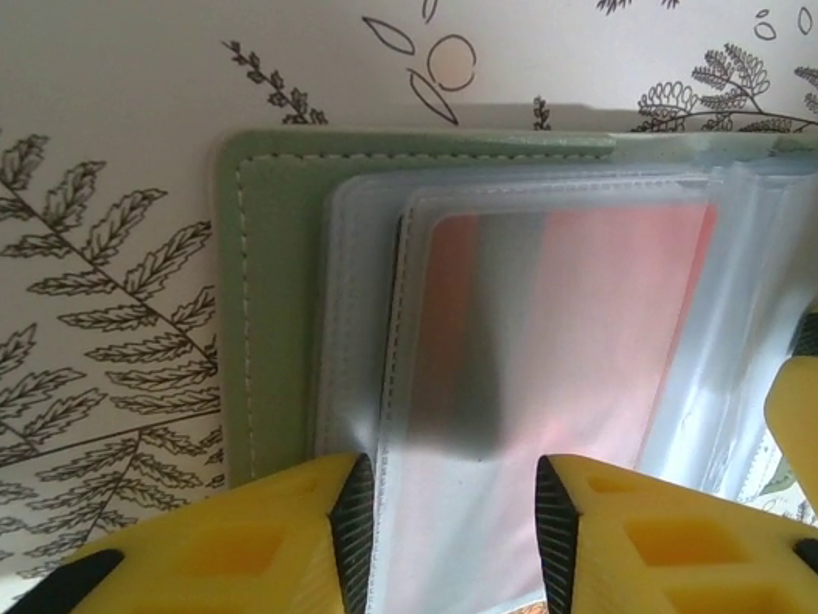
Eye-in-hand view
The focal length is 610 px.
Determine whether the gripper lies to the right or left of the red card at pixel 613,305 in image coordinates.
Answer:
Left
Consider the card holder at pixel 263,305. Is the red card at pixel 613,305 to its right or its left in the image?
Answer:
Right
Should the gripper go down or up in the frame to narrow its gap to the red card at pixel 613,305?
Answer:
Up
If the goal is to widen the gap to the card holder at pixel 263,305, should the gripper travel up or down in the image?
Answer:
Down
